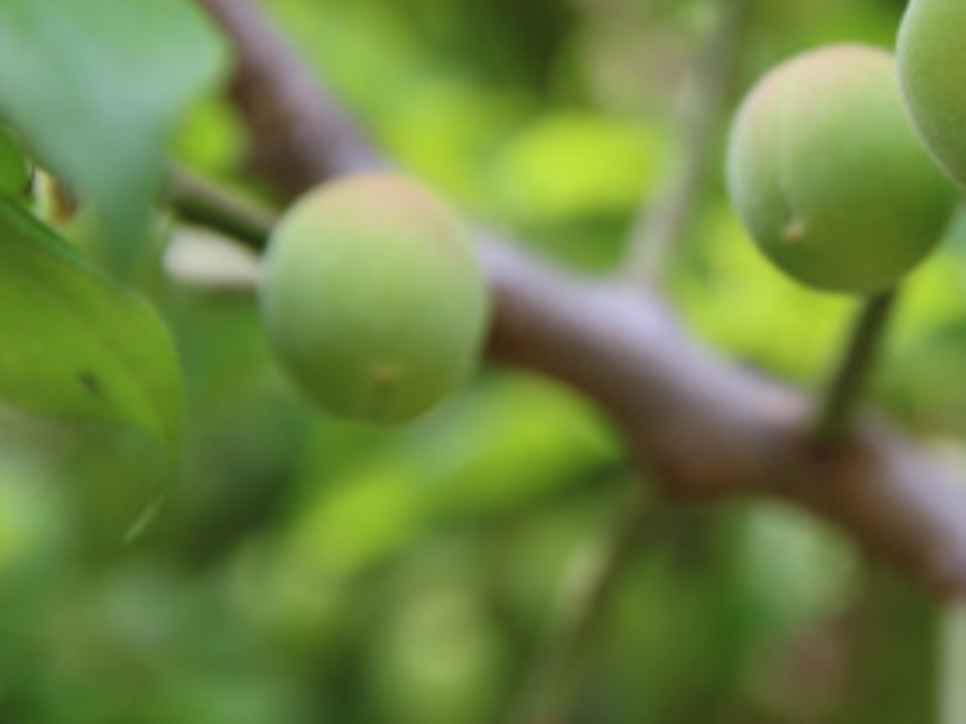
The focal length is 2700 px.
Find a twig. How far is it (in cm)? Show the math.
Position in the image: (852, 368)
Edges: (820, 445), (883, 292)
Size in the image = √((883 − 820)² + (445 − 292)²) = 165 px
Physical size ≈ 2.3 cm
Depth = focal length × physical size / size in the image = 2700 × 2.3 / 165 = 37.6 cm
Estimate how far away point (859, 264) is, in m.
0.312
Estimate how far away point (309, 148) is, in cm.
40.8
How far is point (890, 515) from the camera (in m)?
0.413
